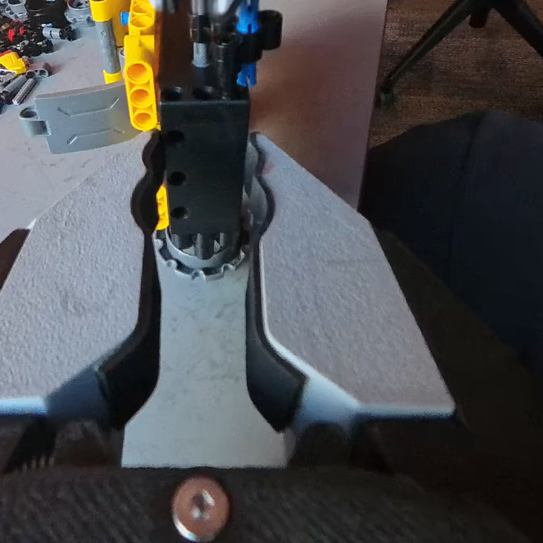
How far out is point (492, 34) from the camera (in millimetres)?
1284

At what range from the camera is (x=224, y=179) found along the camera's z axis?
5.47 inches

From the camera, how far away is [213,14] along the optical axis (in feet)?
0.298

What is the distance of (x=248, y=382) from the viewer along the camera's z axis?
86 mm

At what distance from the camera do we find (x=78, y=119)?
0.143m

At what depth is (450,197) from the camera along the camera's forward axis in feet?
1.103

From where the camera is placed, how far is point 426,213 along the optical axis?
0.339 m

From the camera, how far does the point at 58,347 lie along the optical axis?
7.1 centimetres

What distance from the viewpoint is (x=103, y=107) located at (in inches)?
5.60
